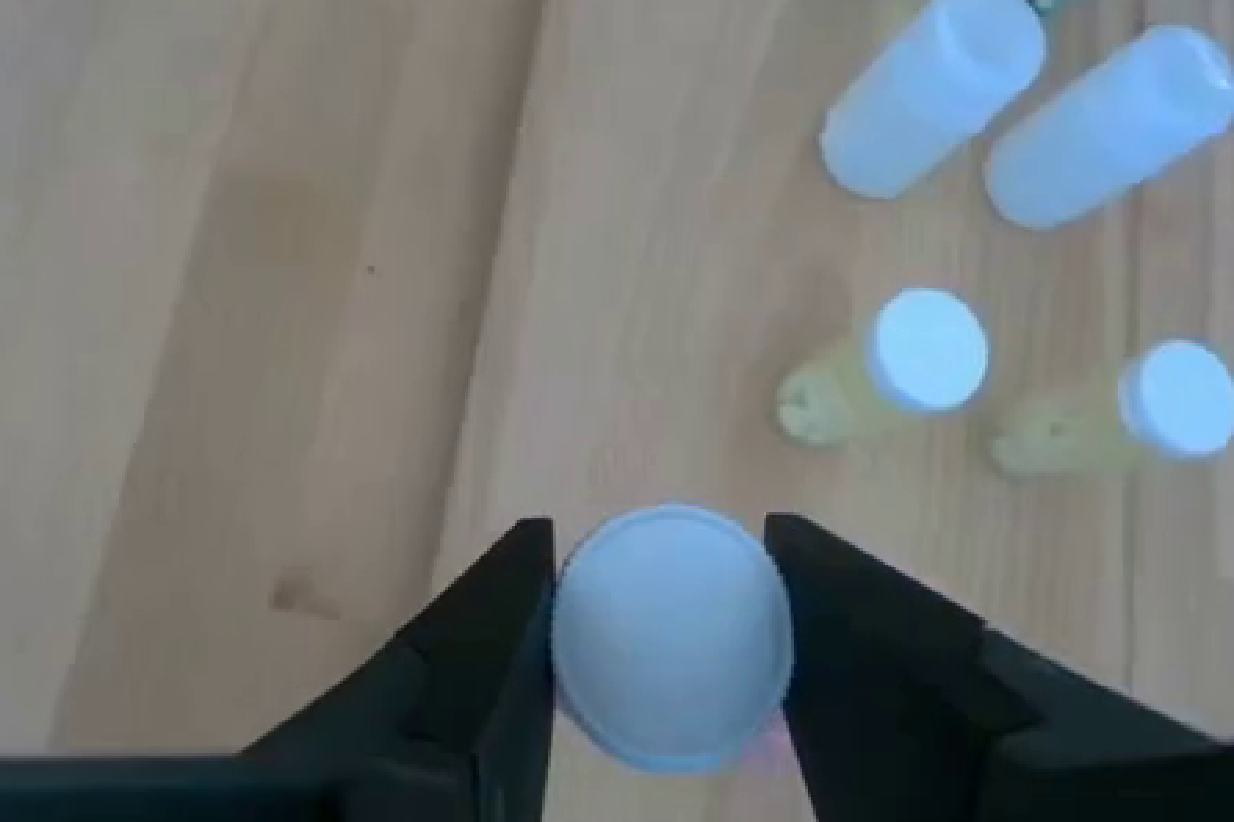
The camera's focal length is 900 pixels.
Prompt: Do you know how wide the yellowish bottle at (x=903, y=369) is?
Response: 23 millimetres

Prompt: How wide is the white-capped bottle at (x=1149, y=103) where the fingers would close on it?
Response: 32 millimetres

